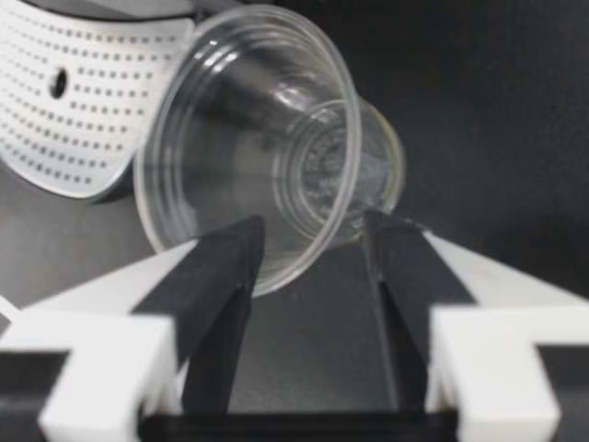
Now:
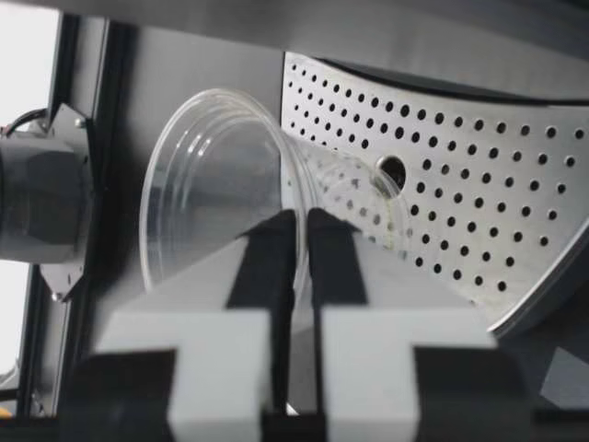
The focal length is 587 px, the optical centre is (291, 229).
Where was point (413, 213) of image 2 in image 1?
[73, 107]
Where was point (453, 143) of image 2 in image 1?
[95, 53]
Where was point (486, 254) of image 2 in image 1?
[113, 128]
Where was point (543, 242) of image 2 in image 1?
[141, 113]
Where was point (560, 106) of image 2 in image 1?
[147, 22]
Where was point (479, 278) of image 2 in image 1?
[109, 146]
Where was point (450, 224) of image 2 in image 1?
[94, 111]
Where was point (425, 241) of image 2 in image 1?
[80, 127]
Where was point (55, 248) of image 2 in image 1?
out of view
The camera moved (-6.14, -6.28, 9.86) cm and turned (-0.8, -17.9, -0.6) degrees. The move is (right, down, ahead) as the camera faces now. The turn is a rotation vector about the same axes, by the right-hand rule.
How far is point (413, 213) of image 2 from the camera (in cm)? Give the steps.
In image 1: (73, 107)
Lens distortion: small
Corrected for the turn = (73, 107) rotated by (0.8, 17.9, 0.6) degrees = (267, 105)
Parallax in x = 267 - 413 = -146 px
Pixels from centre = 267 - 291 = -24 px
Depth = (focal length * move right - pixels from centre * move ahead) / parallax = (587 * (-6.14) - (-24) * 9.86) / (-146) = (-3604.18 - (-236.64)) / (-146) = -3367.54 / (-146) = 23.1 cm
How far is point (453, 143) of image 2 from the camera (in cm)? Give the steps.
In image 1: (95, 53)
Lens distortion: small
Corrected for the turn = (95, 53) rotated by (0.8, 17.9, 0.6) degrees = (287, 52)
Parallax in x = 287 - 453 = -166 px
Pixels from centre = 287 - 291 = -4 px
Depth = (focal length * move right - pixels from centre * move ahead) / parallax = (587 * (-6.14) - (-4) * 9.86) / (-166) = (-3604.18 - (-39.44)) / (-166) = -3564.74 / (-166) = 21.5 cm
